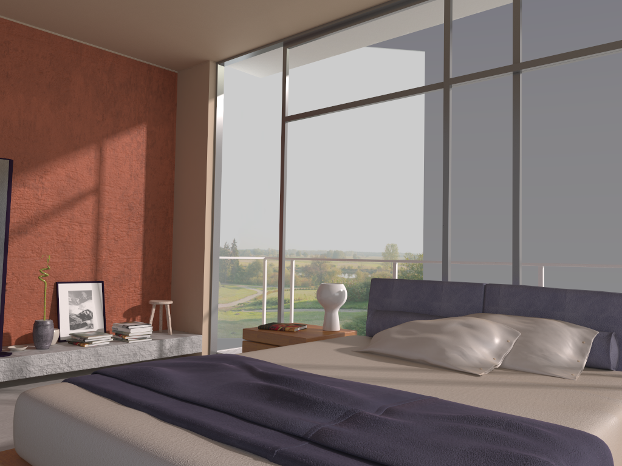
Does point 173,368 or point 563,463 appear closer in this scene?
point 563,463

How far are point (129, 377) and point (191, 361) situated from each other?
39 centimetres

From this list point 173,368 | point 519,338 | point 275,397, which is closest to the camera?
point 275,397

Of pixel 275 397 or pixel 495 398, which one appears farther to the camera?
pixel 495 398

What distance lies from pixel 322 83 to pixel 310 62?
1819 cm

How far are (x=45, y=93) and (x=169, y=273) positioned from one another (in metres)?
2.19

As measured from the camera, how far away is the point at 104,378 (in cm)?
224

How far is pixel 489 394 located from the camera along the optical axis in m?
2.12

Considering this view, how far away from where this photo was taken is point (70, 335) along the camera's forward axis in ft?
16.5

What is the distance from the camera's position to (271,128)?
22861 mm

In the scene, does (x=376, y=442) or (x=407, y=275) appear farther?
(x=407, y=275)

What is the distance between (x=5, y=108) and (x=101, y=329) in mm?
2201

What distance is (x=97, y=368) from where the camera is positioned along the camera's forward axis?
5.15 metres

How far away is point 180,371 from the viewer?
231 centimetres

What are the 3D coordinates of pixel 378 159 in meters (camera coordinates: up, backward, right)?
(3.22, -23.54, 2.93)

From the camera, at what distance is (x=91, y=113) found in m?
5.31

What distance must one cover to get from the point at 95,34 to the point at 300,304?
18.4m

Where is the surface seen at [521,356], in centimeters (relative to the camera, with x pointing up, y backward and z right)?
(-60, -262, 102)

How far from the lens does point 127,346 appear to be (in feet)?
16.2

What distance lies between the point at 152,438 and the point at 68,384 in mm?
809

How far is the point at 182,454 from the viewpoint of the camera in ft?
4.72

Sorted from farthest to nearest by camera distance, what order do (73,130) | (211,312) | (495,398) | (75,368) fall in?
(211,312)
(73,130)
(75,368)
(495,398)

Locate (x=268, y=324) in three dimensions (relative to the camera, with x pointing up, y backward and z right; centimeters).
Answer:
(-68, -398, -32)
